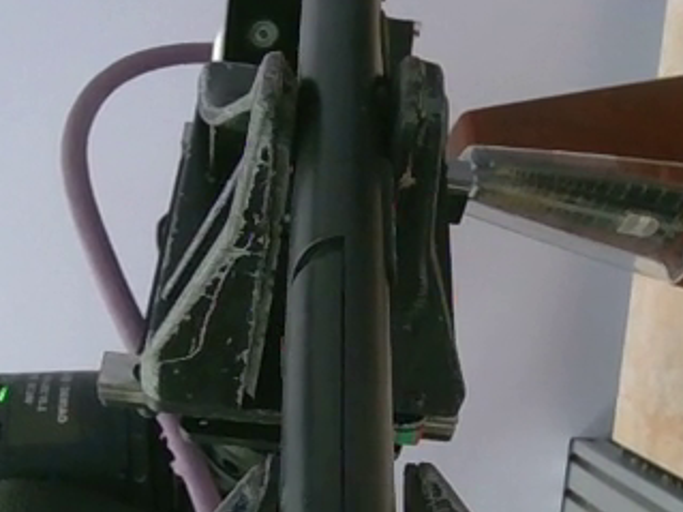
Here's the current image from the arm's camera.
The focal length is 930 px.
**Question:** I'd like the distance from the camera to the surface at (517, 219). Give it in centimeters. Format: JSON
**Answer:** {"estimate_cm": 48.2}

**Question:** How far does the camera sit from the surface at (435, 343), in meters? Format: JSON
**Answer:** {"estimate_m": 0.175}

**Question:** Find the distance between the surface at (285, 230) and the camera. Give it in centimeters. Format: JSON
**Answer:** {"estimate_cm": 15.3}

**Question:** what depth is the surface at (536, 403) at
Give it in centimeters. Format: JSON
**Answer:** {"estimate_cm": 72.4}

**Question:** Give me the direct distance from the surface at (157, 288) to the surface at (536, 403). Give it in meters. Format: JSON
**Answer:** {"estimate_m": 0.558}

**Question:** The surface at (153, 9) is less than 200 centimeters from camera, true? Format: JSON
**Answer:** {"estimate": true}

